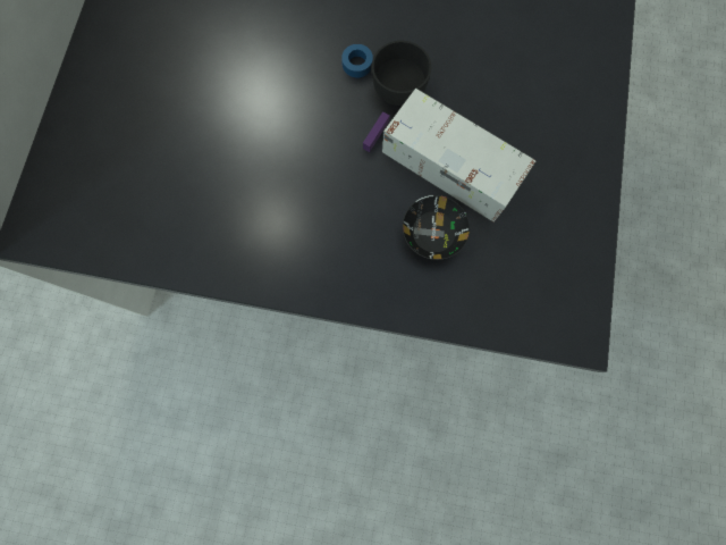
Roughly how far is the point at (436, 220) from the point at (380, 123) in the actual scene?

193 millimetres

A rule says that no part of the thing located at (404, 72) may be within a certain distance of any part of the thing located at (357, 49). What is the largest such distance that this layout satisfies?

7 millimetres

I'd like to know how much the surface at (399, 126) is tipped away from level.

0°

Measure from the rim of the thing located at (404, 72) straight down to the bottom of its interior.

40 millimetres

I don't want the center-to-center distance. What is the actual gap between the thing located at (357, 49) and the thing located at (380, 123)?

89 millimetres

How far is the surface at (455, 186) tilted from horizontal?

90°

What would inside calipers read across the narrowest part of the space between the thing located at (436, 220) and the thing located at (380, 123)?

126 millimetres

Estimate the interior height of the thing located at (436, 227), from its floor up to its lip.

25 millimetres

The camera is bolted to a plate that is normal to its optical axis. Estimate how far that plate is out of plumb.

77°

